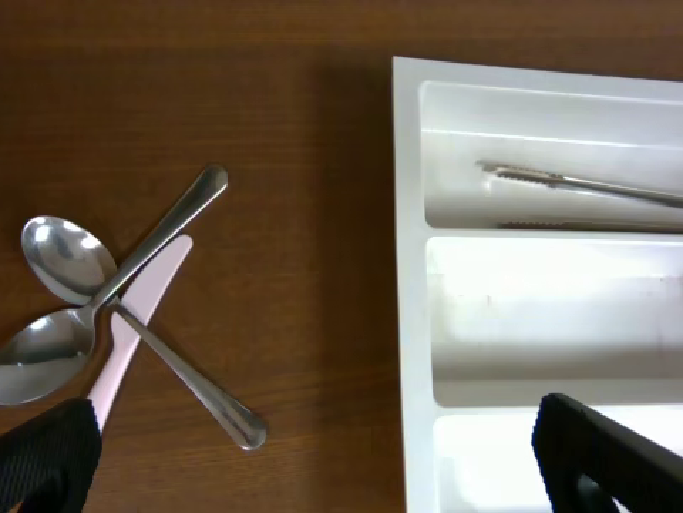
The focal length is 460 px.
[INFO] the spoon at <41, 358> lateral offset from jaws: Left by 0.16 meters.
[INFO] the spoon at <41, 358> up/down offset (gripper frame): Down by 0.10 meters.
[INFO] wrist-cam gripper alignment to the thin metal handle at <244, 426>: Left by 0.05 meters, then down by 0.15 meters.
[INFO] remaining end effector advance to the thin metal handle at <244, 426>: 0.14 meters.
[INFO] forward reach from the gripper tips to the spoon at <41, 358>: 0.14 meters.
